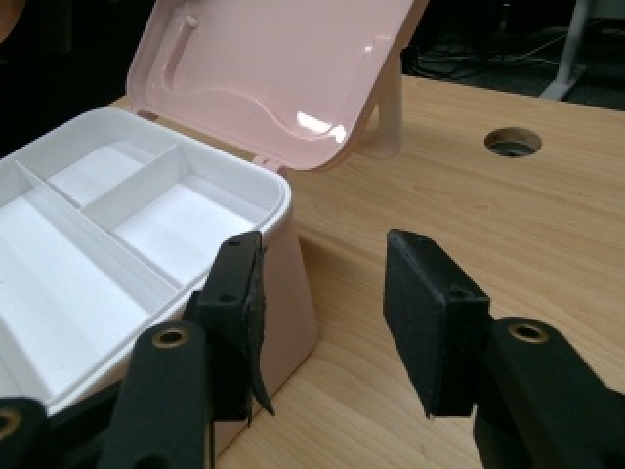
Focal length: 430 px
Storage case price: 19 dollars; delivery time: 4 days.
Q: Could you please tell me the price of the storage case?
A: 19 dollars
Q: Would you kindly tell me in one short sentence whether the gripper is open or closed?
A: The gripper is open.
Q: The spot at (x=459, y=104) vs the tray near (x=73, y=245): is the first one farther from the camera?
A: Yes
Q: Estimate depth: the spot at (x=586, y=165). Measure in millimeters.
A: 376
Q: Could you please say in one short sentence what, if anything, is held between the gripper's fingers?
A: The gripper is not holding anything between its fingers.
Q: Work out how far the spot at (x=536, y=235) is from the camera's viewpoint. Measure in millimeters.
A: 332
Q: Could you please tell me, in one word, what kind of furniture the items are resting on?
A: Table
